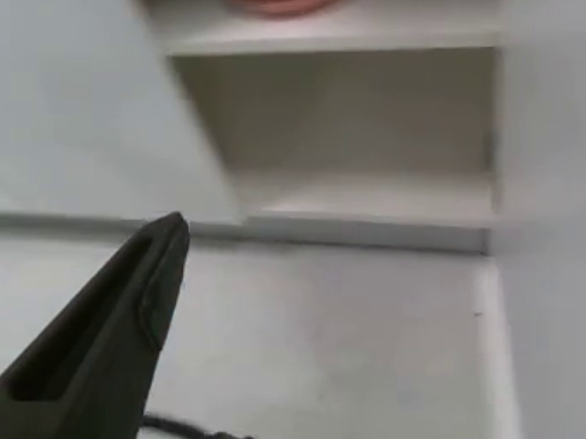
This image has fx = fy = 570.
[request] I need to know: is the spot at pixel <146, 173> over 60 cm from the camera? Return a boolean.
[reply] True
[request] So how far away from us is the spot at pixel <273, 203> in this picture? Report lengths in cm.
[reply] Approximately 85.2 cm.
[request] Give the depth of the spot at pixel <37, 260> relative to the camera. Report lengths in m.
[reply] Approximately 1.084 m.
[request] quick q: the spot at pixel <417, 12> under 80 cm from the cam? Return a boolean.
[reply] True
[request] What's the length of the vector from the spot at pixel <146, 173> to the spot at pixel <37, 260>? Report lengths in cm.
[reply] Approximately 40.3 cm.
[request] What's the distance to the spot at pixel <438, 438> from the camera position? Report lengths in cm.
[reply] Approximately 69.4 cm.
